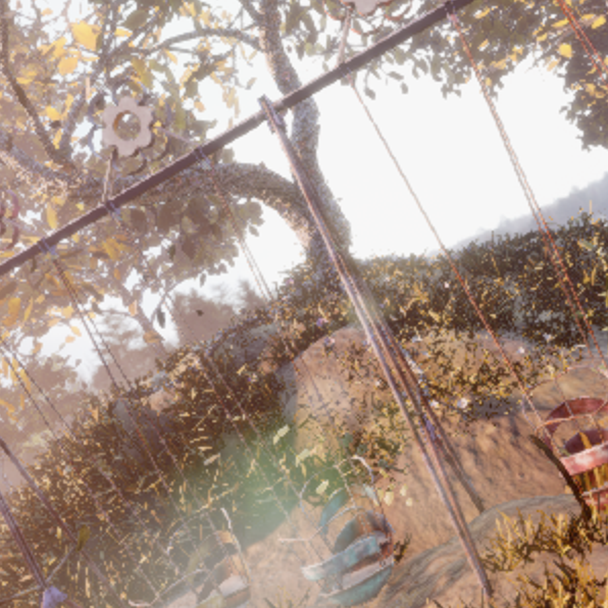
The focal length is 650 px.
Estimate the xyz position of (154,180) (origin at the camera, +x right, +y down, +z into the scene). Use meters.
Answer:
(-1.91, -1.56, 8.75)

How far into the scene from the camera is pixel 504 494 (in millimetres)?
10735

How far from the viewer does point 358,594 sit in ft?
25.9

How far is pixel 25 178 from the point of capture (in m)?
21.7

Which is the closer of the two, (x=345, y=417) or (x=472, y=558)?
(x=472, y=558)

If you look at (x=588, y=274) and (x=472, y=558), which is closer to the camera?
(x=472, y=558)

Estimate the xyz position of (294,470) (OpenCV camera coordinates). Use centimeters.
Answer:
(-15, 350, 1341)

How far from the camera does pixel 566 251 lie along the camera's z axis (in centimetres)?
1887

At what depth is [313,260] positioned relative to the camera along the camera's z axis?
23.6 m

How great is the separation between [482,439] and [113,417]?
9.66 meters

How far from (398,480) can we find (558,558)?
577 cm

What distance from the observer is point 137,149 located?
29.1 feet

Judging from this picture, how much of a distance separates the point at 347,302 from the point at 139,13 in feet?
40.6

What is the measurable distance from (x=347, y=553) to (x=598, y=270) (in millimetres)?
13169

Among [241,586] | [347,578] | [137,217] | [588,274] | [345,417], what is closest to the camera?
[347,578]

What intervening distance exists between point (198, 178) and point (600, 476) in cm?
1685

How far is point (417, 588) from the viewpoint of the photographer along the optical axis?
8.09m

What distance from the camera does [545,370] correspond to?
12891 millimetres

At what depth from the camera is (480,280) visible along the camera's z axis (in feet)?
63.4

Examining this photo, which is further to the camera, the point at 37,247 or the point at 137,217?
the point at 137,217

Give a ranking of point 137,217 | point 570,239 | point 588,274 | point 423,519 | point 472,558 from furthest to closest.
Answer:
point 137,217 → point 570,239 → point 588,274 → point 423,519 → point 472,558

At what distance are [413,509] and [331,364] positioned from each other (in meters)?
5.56

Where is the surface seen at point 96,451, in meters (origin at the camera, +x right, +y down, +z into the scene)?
(-5.06, 3.72, 16.30)
